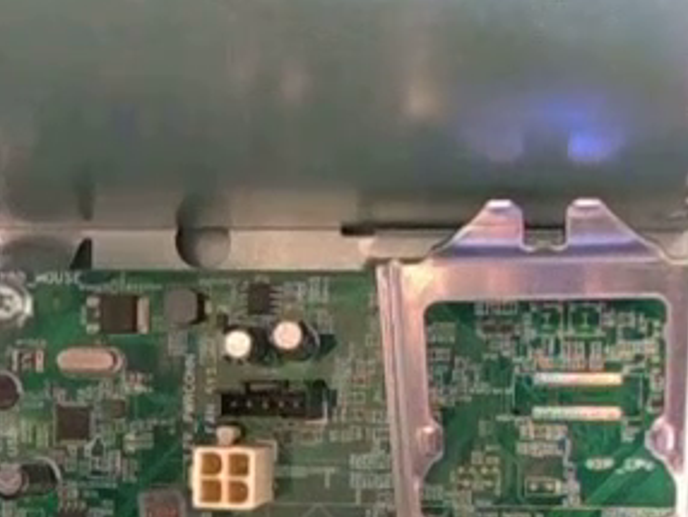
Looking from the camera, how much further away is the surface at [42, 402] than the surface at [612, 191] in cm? Approximately 3.8cm.
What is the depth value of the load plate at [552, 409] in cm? 15.5cm, roughly.
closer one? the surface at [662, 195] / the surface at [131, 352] That's the surface at [662, 195].
